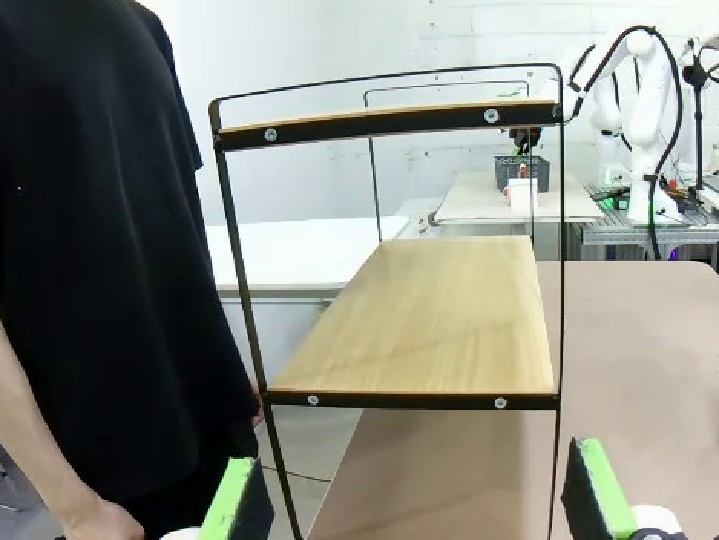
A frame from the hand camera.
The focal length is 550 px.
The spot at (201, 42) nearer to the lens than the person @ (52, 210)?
Nope
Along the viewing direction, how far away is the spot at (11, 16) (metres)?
Close to 0.411 m.
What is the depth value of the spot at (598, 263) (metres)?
Maybe 1.056 m.
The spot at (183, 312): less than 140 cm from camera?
Yep
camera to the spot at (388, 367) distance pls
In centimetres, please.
39.3 cm or so.
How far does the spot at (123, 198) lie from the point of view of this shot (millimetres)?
Looks like 533 mm.
